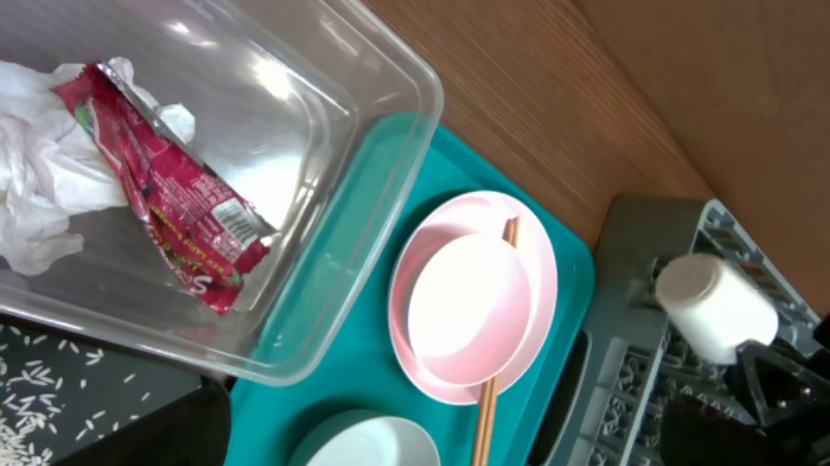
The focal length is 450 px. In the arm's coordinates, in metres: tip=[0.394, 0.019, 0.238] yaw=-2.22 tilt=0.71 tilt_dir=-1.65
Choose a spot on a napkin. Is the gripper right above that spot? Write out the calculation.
Napkin: at (34, 166)
Where the gripper would land: (233, 275)
Gap right in the picture: about -0.085 m
Gap up in the picture: about 0.060 m
Picture right, in the arm's axes = (cos(yaw), sin(yaw)) = (cos(-2.22), sin(-2.22)) = (-0.605, -0.797)
Picture up, in the arm's axes = (-sin(yaw), cos(yaw)) = (0.797, -0.605)
Move = gap right * picture right + gap up * picture up = -0.085 * (-0.605, -0.797) + 0.060 * (0.797, -0.605) = (0.099, 0.031) m
Target = tip + move = (0.394, 0.019) + (0.099, 0.031) = (0.493, 0.050) m
Distance to move = sqrt(0.099^2 + 0.031^2) = 0.104 m
Lined up (within 0.02 m)? 0.104 >= 0.02, so no
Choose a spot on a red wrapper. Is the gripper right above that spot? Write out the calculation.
Red wrapper: at (176, 202)
Where the gripper would land: (233, 275)
Gap right in the picture: about -0.029 m
Gap up in the picture: about 0.043 m
Picture right, in the arm's axes = (cos(yaw), sin(yaw)) = (cos(-2.22), sin(-2.22)) = (-0.605, -0.797)
Picture up, in the arm's axes = (-sin(yaw), cos(yaw)) = (0.797, -0.605)
Move = gap right * picture right + gap up * picture up = -0.029 * (-0.605, -0.797) + 0.043 * (0.797, -0.605) = (0.052, -0.003) m
Target = tip + move = (0.394, 0.019) + (0.052, -0.003) = (0.446, 0.016) m
Distance to move = sqrt(0.052^2 + (-0.003)^2) = 0.052 m
Lined up (within 0.02 m)? 0.052 >= 0.02, so no
